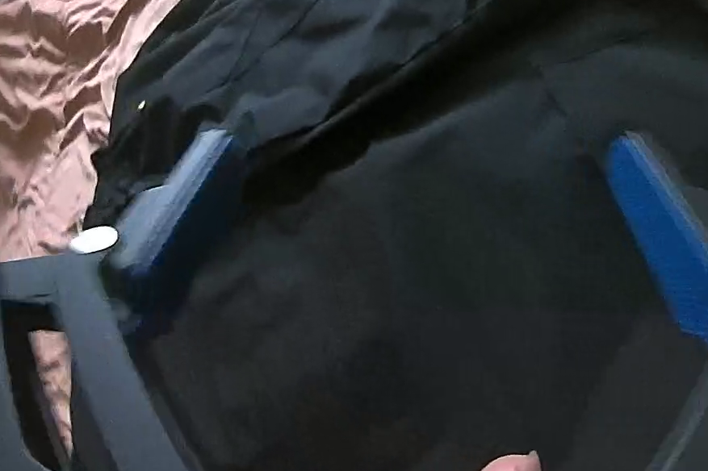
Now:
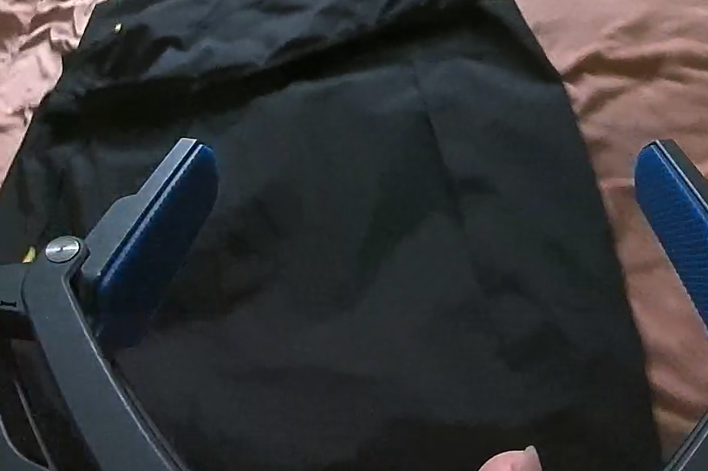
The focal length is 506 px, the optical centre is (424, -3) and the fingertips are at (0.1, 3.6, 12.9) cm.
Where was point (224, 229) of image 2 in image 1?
[340, 389]
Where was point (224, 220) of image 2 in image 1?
[334, 377]
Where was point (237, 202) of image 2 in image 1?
[344, 350]
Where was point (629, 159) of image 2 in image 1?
out of view
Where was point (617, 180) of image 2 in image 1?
out of view
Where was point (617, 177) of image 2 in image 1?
out of view
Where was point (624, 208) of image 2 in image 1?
out of view
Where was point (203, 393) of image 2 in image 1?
out of view
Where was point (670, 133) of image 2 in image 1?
out of view
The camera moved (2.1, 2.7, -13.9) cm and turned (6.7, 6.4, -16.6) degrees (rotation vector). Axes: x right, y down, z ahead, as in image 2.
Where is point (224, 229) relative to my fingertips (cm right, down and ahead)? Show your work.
Same point in image 1: (340, 389)
Lens distortion: too large to triangulate
Estimated depth ≈ 27.6 cm
Right of the camera ≈ -12.6 cm
Down from the camera ≈ 14.6 cm
Offset = (right, down, depth) - fingertips = (-12.6, 14.6, 27.6) - (0.1, 3.6, 12.9) = (-12.7, 11.0, 14.7) cm
Between the fingers? no
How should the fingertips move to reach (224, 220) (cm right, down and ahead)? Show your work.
Same point in image 1: (334, 377)
Lens distortion: too large to triangulate
Estimated depth ≈ 28.1 cm
Right of the camera ≈ -12.8 cm
Down from the camera ≈ 14.2 cm
Offset = (right, down, depth) - fingertips = (-12.8, 14.2, 28.1) - (0.1, 3.6, 12.9) = (-12.9, 10.6, 15.2) cm
Between the fingers? no
